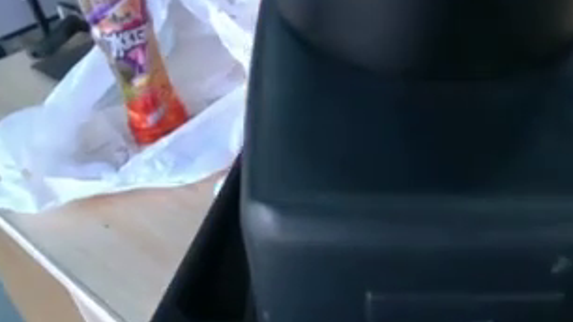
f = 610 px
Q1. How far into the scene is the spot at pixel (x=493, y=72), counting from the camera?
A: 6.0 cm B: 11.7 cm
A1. A

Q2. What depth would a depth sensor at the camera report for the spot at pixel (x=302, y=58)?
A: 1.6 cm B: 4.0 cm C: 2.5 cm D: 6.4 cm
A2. D

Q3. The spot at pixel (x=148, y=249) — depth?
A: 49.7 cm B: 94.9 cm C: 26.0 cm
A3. A

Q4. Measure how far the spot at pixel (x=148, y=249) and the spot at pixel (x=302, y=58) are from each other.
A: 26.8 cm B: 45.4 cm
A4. B

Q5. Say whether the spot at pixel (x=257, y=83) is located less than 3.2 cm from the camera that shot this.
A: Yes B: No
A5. B

